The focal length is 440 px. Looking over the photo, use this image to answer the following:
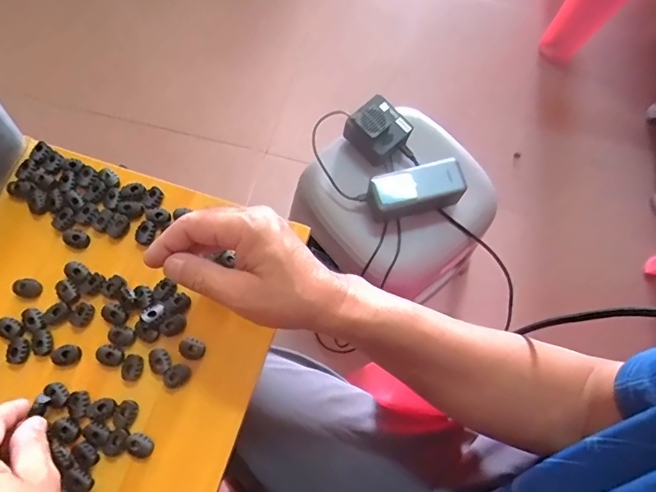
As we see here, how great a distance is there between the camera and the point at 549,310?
1.23 metres

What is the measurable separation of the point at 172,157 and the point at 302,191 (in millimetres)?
543

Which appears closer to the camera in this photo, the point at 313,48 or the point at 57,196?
the point at 57,196

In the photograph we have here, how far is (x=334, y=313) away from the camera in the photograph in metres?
0.30

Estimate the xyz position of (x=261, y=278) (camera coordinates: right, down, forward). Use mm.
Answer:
(-44, 22, 294)

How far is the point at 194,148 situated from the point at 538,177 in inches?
32.14

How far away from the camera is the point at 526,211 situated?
1.11 metres

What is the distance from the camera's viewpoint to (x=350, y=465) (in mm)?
428

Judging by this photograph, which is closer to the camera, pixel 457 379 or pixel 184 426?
pixel 457 379

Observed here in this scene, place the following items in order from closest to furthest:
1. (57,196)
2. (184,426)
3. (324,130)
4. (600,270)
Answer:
1. (184,426)
2. (57,196)
3. (324,130)
4. (600,270)

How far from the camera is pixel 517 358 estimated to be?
0.33 metres

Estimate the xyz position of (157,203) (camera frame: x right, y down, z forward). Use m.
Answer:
(-0.165, -0.041, 0.427)

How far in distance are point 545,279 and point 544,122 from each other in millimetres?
415

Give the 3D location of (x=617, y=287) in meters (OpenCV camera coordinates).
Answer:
(0.760, 0.109, 1.166)

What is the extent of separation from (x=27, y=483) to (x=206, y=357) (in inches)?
5.78

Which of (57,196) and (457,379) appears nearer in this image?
(457,379)

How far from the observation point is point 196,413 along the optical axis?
0.38 meters

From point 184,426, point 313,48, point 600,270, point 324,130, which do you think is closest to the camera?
point 184,426

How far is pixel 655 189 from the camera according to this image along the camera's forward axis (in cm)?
105.1

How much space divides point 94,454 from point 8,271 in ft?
0.61

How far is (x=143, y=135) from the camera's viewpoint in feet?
3.44

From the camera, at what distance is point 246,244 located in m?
0.30

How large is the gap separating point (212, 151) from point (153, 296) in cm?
73.1
